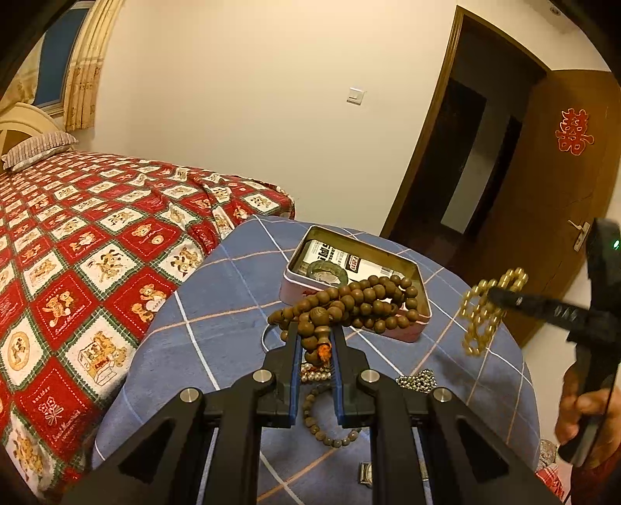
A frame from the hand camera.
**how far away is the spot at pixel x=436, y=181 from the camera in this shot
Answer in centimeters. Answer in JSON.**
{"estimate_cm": 266.9}

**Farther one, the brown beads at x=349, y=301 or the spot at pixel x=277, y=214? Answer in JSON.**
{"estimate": "spot at pixel x=277, y=214"}

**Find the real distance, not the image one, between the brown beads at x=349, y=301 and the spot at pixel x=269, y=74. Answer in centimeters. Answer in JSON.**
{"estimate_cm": 162.5}

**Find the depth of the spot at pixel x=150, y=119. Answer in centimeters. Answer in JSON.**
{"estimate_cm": 136.0}

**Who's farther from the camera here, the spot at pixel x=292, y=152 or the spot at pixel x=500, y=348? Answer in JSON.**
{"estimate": "spot at pixel x=292, y=152"}

